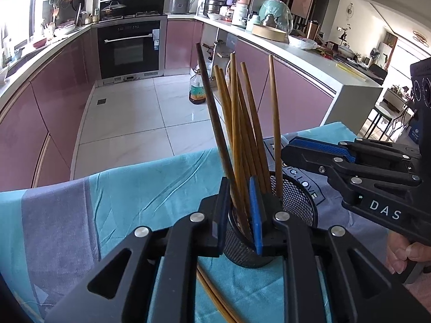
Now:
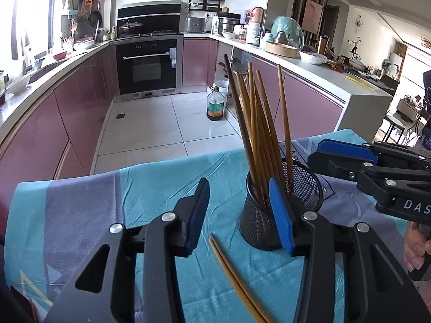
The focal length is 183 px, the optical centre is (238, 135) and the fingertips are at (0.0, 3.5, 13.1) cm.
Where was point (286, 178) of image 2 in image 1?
[274, 187]
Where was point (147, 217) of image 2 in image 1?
[119, 232]
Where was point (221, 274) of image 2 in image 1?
[203, 295]
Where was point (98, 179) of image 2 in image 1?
[69, 188]
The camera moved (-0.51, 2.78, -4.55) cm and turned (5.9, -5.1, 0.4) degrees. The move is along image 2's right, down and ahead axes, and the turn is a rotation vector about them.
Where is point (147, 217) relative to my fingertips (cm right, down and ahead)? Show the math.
In image 1: (119, 232)
Lens distortion: too large to triangulate
Estimated depth ~ 21.8 cm
Right of the camera ~ -13.1 cm
Down from the camera ~ 11.7 cm
Offset = (right, down, depth) - fingertips = (-13.1, 11.7, 21.8) - (0.0, 3.5, 13.1) = (-13.1, 8.2, 8.7) cm
Between the fingers? no
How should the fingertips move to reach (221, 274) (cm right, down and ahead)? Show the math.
In image 1: (203, 295)
Lens distortion: too large to triangulate
Estimated depth ~ 17.4 cm
Right of the camera ~ -2.1 cm
Down from the camera ~ 17.0 cm
Offset = (right, down, depth) - fingertips = (-2.1, 17.0, 17.4) - (0.0, 3.5, 13.1) = (-2.1, 13.5, 4.3) cm
Between the fingers? no
